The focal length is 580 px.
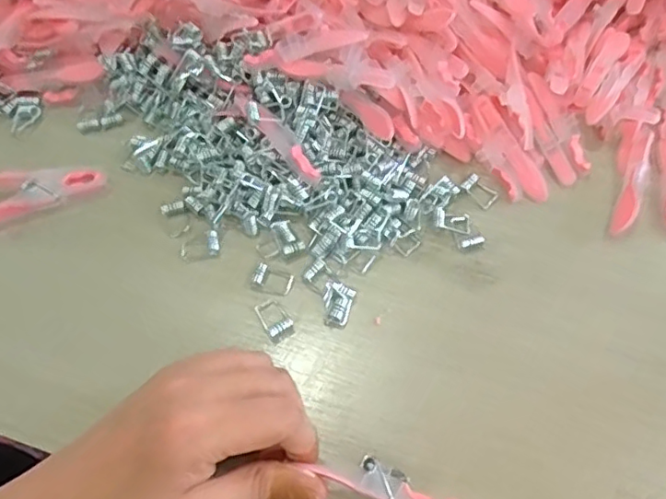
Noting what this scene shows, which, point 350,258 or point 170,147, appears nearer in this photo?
point 350,258

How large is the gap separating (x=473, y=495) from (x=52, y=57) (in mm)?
375

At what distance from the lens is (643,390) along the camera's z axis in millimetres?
288

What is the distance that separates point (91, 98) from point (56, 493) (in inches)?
10.26

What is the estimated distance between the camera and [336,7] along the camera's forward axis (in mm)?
407

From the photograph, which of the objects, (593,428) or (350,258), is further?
(350,258)

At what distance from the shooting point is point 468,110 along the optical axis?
372mm

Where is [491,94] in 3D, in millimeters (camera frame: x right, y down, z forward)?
(103, -101, 375)

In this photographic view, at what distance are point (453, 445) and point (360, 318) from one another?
0.269ft

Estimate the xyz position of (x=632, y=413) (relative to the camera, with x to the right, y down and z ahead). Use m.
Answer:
(0.150, 0.083, 0.281)

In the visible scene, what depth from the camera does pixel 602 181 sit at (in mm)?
355

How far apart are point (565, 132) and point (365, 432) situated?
0.740 feet

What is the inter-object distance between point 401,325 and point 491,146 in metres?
0.13

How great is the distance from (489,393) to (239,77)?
0.25 meters

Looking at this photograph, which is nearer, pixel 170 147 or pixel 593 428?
pixel 593 428

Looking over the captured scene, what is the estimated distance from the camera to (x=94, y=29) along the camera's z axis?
39.5cm

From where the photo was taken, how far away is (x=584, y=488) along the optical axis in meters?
0.26

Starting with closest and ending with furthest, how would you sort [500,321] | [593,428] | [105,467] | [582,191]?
1. [105,467]
2. [593,428]
3. [500,321]
4. [582,191]

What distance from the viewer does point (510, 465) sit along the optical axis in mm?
273

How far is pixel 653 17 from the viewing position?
1.313 feet

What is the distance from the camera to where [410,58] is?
14.83 inches

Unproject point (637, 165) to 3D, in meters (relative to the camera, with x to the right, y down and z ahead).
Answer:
(0.187, -0.052, 0.347)

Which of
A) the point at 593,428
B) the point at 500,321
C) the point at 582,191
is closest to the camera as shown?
the point at 593,428
